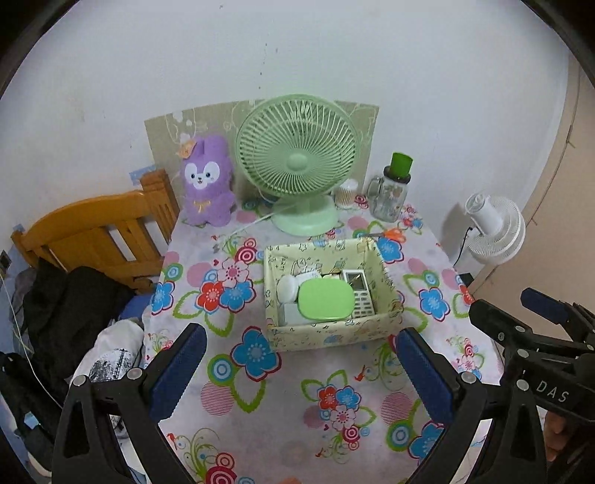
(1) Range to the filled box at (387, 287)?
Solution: 0.34 meters from the camera.
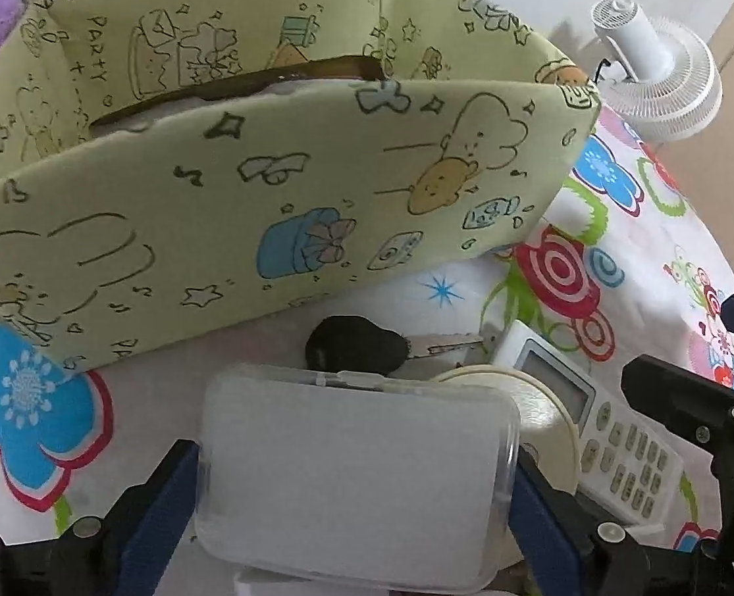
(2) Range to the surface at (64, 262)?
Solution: 0.08 meters from the camera.
